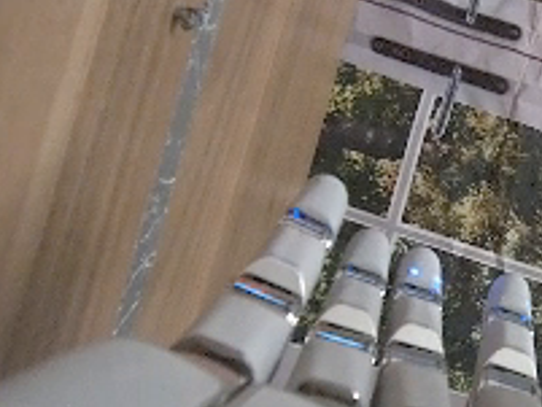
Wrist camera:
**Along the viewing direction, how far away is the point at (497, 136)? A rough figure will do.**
0.52m

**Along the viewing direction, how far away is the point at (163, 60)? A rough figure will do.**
0.28m

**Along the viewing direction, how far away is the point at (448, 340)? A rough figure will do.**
0.51m

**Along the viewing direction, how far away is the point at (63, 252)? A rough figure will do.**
0.25m

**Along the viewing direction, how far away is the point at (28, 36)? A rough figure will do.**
0.21m

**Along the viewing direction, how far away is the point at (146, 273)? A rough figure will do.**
0.31m

